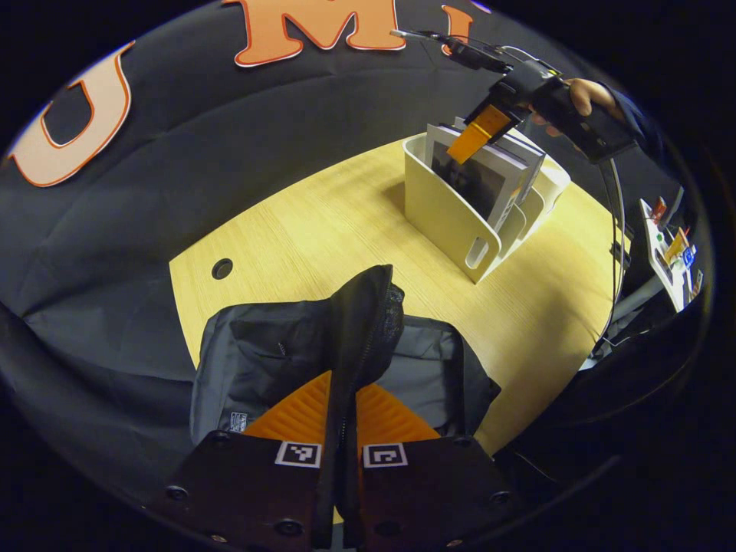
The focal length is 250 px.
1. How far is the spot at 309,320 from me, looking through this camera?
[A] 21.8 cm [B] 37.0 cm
B
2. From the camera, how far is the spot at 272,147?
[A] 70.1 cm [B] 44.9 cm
B
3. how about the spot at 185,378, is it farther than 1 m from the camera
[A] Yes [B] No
B
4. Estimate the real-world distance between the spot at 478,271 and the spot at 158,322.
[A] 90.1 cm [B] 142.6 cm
A
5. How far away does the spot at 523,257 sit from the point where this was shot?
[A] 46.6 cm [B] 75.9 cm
A
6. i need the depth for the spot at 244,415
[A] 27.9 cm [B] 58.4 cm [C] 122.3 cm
A
